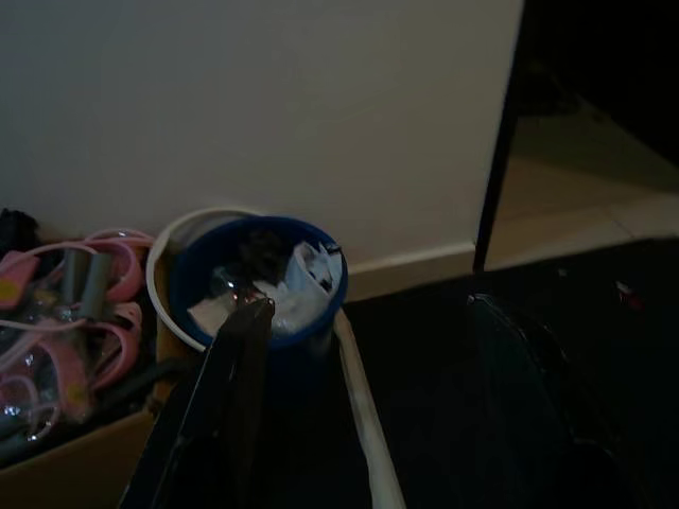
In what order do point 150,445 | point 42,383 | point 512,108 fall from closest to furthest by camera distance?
1. point 150,445
2. point 42,383
3. point 512,108

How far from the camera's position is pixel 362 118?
28.53 inches

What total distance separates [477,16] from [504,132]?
223 millimetres

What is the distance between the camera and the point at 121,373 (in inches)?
23.40

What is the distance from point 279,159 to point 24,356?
1.524 ft

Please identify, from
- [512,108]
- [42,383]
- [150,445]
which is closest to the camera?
[150,445]

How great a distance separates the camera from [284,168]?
0.765 m

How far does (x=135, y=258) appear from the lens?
66.1cm

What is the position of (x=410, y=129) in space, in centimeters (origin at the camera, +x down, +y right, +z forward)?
(-20.8, 12.5, 76.0)

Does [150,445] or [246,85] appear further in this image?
[246,85]

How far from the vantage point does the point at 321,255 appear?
2.418 ft

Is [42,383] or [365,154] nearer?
[42,383]

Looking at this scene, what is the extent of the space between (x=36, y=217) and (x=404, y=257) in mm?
704

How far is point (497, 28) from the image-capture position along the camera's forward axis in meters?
0.664

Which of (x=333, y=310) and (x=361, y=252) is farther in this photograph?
(x=361, y=252)

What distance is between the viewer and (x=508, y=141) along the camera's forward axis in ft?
2.657

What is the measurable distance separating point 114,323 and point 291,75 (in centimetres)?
44.6

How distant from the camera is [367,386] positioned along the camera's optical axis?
0.841 m

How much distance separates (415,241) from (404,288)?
0.123 m

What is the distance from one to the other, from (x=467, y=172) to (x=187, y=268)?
0.553m

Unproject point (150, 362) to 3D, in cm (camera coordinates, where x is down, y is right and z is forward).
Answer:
(16.1, -26.8, 61.5)

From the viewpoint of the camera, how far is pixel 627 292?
961mm

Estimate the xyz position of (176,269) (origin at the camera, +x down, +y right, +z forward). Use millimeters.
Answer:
(35, -269, 717)
